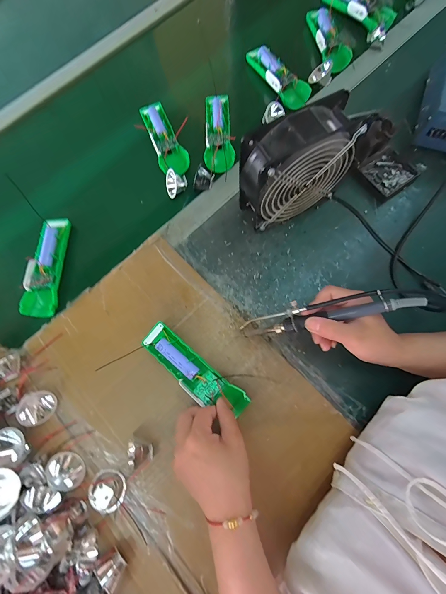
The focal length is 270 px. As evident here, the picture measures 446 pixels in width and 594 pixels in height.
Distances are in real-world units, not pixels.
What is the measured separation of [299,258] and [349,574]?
343 mm

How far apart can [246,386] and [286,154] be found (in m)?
0.285

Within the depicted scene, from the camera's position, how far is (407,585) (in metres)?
0.175

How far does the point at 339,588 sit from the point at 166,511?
0.200 metres

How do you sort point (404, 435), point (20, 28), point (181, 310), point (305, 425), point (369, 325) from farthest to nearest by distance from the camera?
point (20, 28), point (181, 310), point (305, 425), point (369, 325), point (404, 435)

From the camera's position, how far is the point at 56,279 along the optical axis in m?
0.413

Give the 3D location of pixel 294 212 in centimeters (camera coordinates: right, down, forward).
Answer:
(10.9, -12.9, 41.6)

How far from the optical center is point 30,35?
0.600m

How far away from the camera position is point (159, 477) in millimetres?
339

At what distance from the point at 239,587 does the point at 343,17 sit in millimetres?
803

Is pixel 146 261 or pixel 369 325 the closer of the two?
pixel 369 325

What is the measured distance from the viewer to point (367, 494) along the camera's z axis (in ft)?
0.755

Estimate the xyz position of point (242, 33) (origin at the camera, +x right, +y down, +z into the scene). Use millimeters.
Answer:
(44, -606, 626)

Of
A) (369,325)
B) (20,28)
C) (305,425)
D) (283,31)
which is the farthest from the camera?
(20,28)

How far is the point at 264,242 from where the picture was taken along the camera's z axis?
1.400 ft

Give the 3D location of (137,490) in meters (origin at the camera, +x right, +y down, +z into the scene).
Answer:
(-0.104, 0.236, 0.332)

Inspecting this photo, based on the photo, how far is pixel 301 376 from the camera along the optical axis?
0.363m

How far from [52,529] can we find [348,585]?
0.937 ft

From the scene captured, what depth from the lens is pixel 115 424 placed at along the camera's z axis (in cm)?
36.1

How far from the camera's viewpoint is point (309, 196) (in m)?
0.392

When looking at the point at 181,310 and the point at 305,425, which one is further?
the point at 181,310
